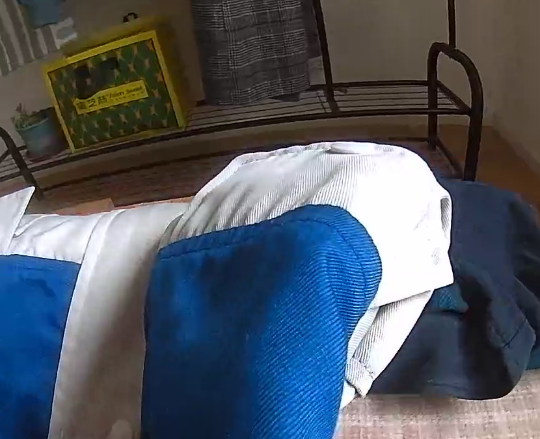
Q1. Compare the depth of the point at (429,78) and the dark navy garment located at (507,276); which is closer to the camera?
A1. the dark navy garment located at (507,276)

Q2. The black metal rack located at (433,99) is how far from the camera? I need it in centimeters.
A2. Somewhere near 110.0 cm.

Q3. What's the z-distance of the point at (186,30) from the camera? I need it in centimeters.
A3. Close to 107.7 cm.

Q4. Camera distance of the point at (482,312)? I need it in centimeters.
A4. Somewhere near 24.7 cm.

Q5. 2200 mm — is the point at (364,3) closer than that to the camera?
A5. yes

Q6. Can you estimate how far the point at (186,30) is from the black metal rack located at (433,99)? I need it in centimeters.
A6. Best guess: 73.6 cm.

